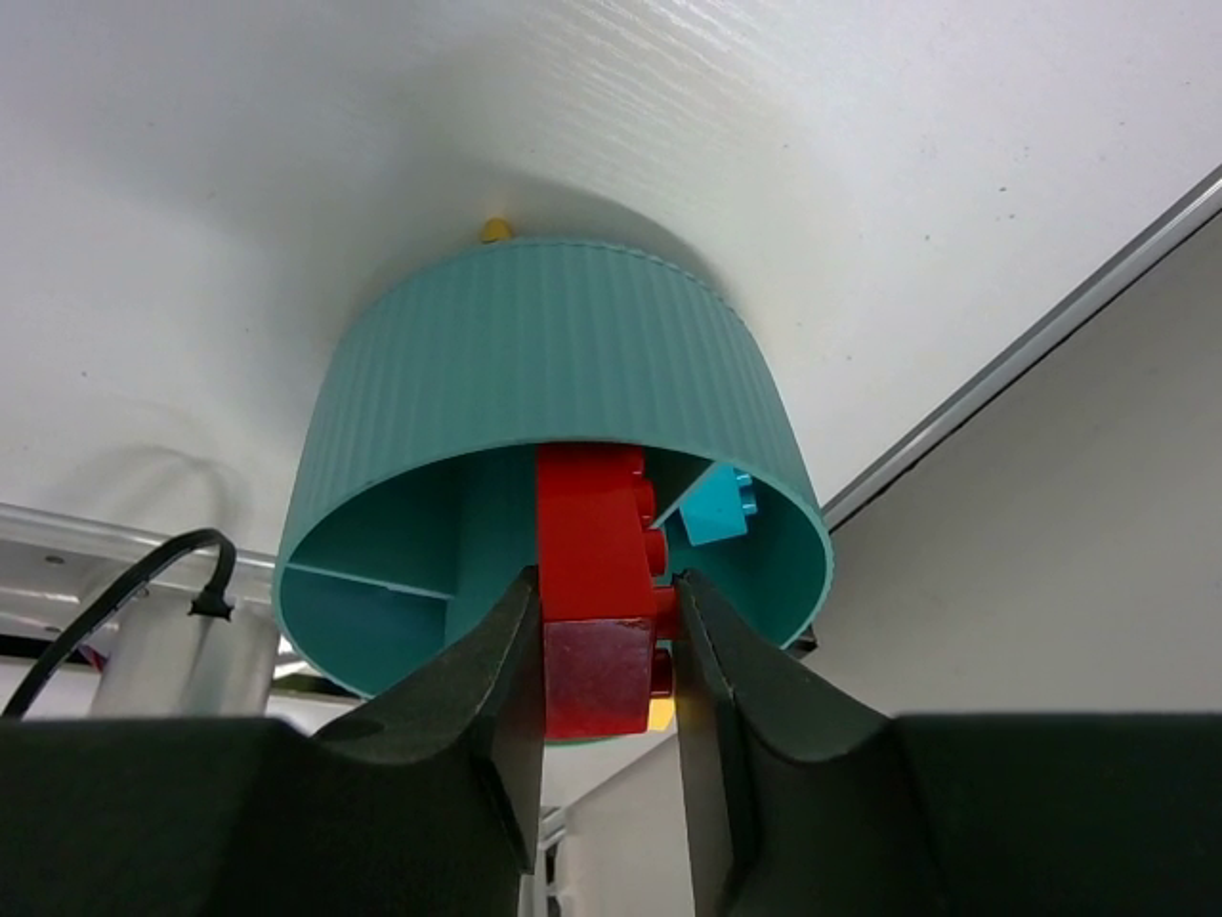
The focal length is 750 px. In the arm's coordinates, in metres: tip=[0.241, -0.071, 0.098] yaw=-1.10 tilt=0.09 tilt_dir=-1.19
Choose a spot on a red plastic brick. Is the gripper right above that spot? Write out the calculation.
Red plastic brick: pixel (592, 516)
Going straight down, the gripper lands at: (610, 577)
Error right in the image ≈ -0.004 m
Error up in the image ≈ 0.011 m
Image right, in the arm's axes = (cos(yaw), sin(yaw)) = (cos(-1.10), sin(-1.10)) = (0.454, -0.891)
Image up, in the arm's axes = (-sin(yaw), cos(yaw)) = (0.891, 0.454)
Move = error right * image right + error up * image up = -0.004 * (0.454, -0.891) + 0.011 * (0.891, 0.454) = (0.008, 0.009) m
Goal = tip + move = (0.241, -0.071) + (0.008, 0.009) = (0.249, -0.062) m
Distance to move = sqrt(0.008^2 + 0.009^2) = 0.012 m
Lined up (within 0.02 m)? 0.012 < 0.02, so yes
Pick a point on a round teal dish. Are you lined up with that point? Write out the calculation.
Round teal dish: pixel (535, 344)
Going straight down, the gripper lands at: (610, 577)
Error right in the image ≈ -0.013 m
Error up in the image ≈ 0.017 m
Image right, in the arm's axes = (cos(yaw), sin(yaw)) = (cos(-1.10), sin(-1.10)) = (0.454, -0.891)
Image up, in the arm's axes = (-sin(yaw), cos(yaw)) = (0.891, 0.454)
Move = error right * image right + error up * image up = -0.013 * (0.454, -0.891) + 0.017 * (0.891, 0.454) = (0.009, 0.019) m
Goal = tip + move = (0.241, -0.071) + (0.009, 0.019) = (0.250, -0.052) m
Distance to move = sqrt(0.009^2 + 0.019^2) = 0.021 m
Lined up (within 0.02 m)? 0.021 >= 0.02, so no
